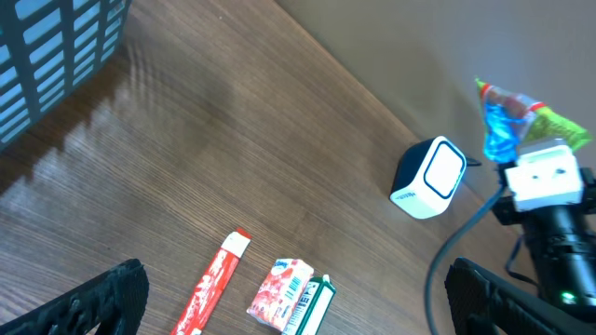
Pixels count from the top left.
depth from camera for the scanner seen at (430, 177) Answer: 49.1 centimetres
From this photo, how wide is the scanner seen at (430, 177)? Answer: 10.2 centimetres
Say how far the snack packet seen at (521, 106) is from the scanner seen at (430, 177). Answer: 17.3 centimetres
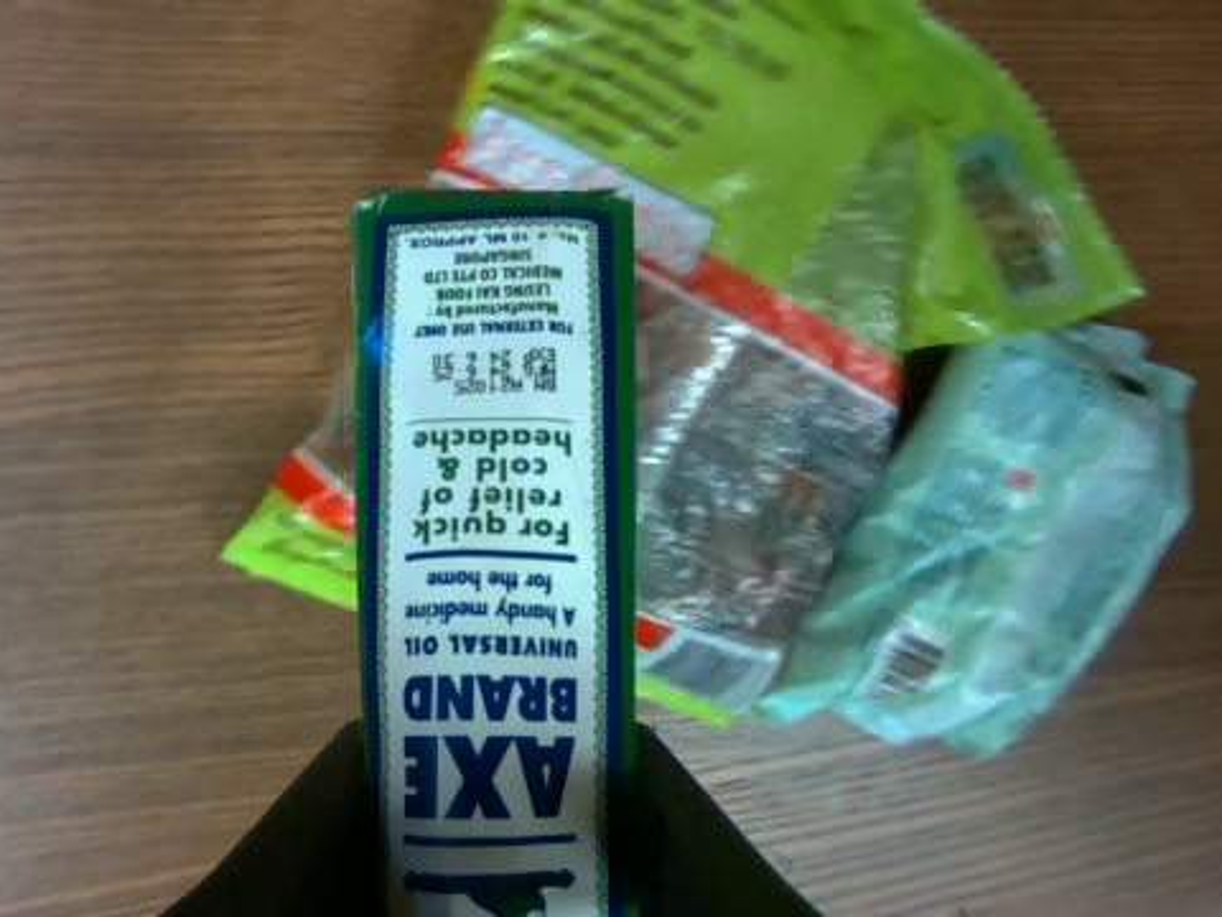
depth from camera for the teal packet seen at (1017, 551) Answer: 20.5 centimetres
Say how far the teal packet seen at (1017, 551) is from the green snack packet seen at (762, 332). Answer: 9.6 centimetres
